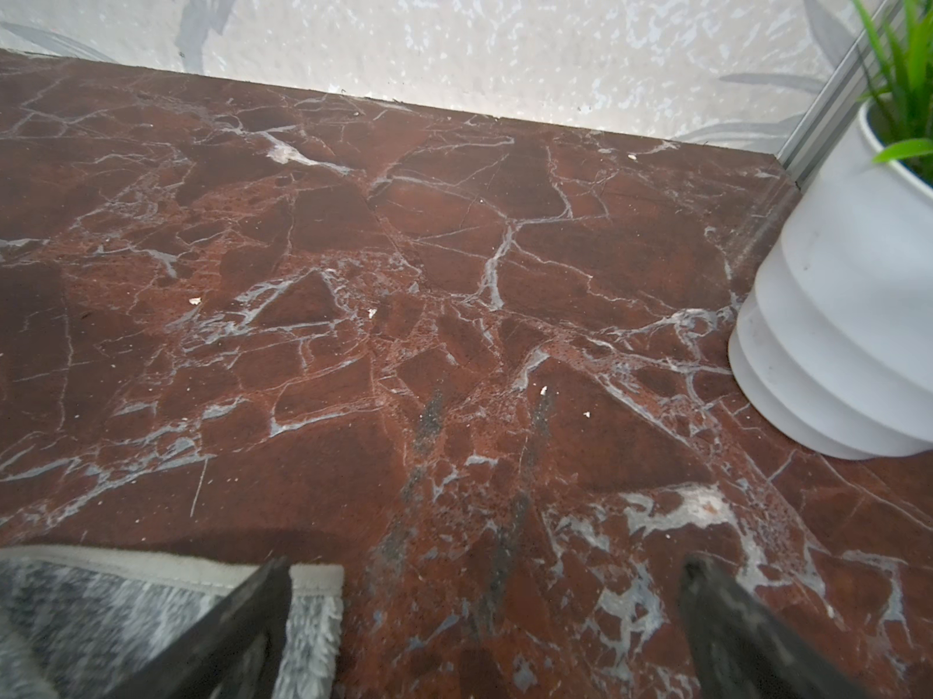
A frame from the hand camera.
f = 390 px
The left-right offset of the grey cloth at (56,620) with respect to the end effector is 0.136 metres to the left.
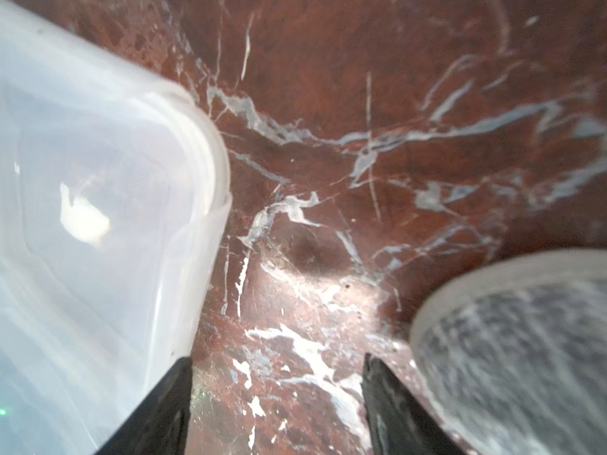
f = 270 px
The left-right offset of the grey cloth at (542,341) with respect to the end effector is 0.066 metres to the right.
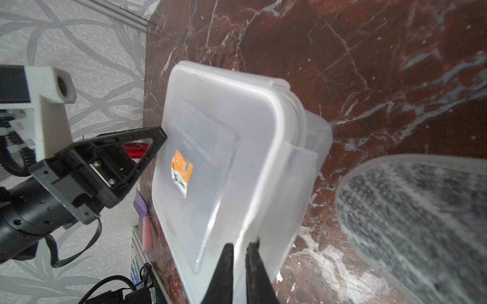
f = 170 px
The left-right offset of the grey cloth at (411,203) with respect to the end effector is 0.093 metres to the right.
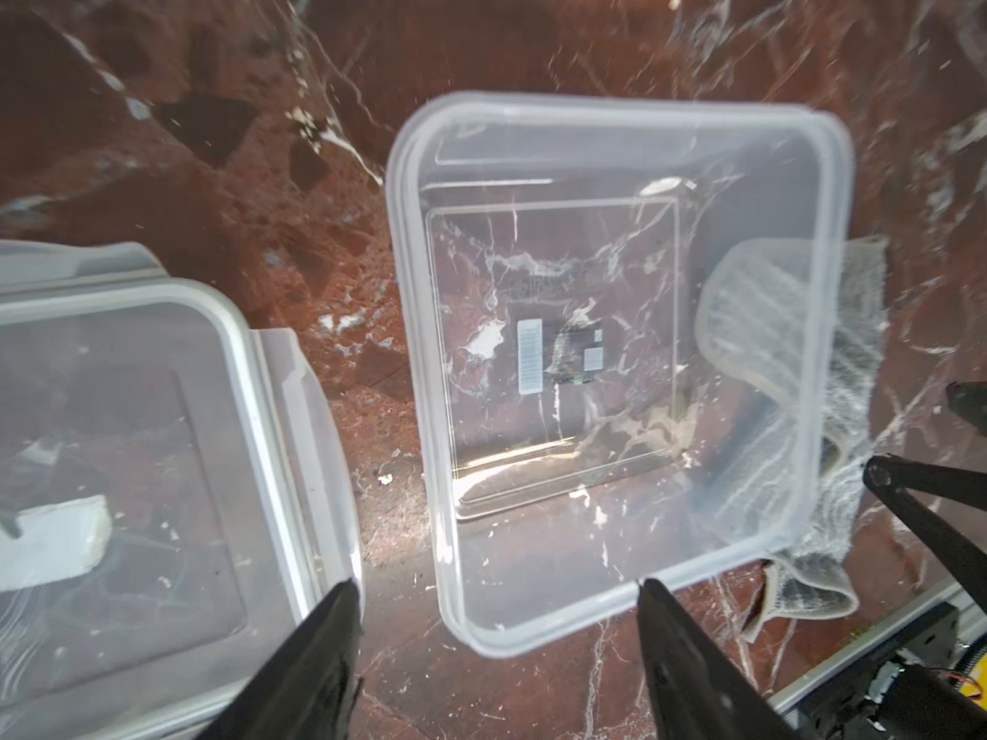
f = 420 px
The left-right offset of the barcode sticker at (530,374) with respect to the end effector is 0.015 metres to the right.
